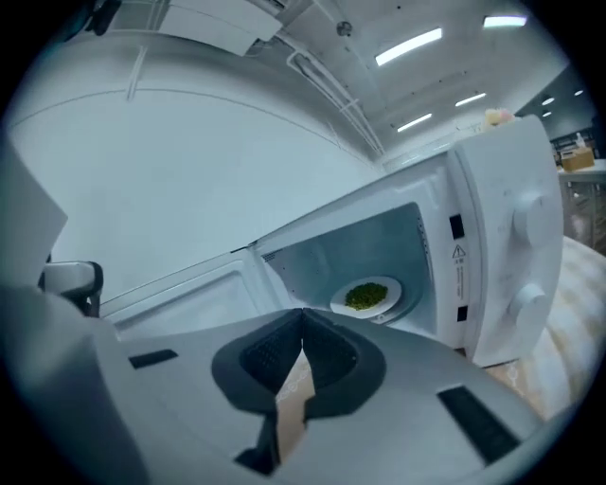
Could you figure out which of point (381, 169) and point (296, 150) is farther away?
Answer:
Point (381, 169)
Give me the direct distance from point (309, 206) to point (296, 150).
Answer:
570 mm
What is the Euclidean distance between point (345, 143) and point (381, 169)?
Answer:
3054 mm
